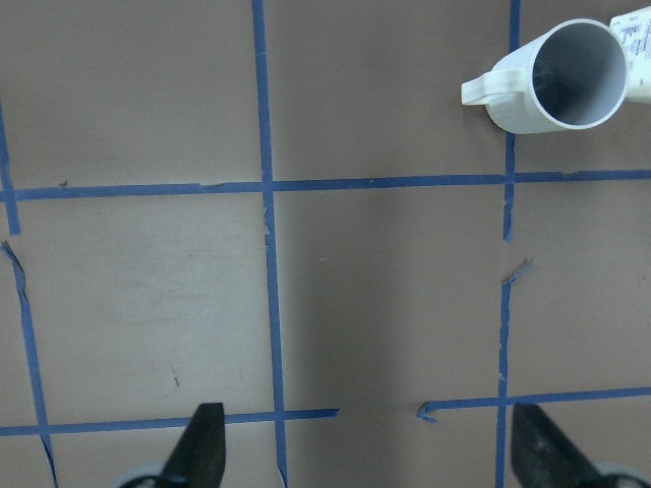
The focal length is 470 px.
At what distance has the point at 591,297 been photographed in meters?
0.496

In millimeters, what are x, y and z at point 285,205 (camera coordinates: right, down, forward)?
(-44, -37, 465)

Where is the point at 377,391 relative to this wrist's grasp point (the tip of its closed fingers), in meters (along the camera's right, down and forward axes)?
(0.039, 0.100, 0.341)

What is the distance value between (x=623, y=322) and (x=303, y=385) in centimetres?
34.8

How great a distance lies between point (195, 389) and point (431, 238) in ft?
0.954

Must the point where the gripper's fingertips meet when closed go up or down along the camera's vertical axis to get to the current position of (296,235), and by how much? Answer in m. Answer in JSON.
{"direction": "up", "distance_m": 0.066}

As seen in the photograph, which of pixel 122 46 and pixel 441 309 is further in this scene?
pixel 441 309

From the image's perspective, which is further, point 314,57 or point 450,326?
point 450,326

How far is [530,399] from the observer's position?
0.512 metres

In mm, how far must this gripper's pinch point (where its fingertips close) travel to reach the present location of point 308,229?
319

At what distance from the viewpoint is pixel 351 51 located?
0.444 metres

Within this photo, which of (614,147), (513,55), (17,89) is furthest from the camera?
(614,147)

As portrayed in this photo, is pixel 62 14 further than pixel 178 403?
No

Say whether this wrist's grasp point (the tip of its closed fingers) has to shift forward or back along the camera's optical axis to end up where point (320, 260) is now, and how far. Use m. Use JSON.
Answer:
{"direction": "forward", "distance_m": 0.315}

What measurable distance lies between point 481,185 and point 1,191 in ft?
1.532

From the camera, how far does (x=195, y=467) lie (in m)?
0.115

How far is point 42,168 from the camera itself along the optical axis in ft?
1.468

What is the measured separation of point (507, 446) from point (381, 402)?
0.497 feet

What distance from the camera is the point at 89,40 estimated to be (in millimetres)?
431

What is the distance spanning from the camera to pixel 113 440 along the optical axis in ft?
1.629

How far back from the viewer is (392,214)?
0.471 m

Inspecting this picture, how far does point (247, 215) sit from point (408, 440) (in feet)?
0.981

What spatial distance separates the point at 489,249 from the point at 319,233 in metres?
0.175

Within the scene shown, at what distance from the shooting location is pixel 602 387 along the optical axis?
51.4 centimetres

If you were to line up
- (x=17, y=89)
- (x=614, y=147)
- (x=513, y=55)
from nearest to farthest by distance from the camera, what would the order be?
1. (x=513, y=55)
2. (x=17, y=89)
3. (x=614, y=147)

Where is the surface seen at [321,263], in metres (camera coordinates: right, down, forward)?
(-0.008, 0.021, 0.476)

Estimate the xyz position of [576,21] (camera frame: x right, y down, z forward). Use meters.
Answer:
(0.186, -0.167, 0.353)
